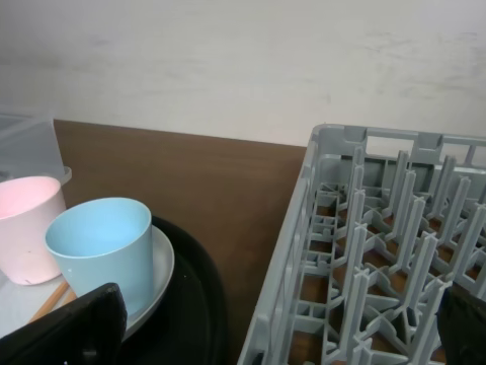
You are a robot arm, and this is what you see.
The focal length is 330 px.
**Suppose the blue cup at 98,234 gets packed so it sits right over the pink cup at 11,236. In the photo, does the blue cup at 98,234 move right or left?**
left

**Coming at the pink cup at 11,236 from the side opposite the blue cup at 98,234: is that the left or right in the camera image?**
left

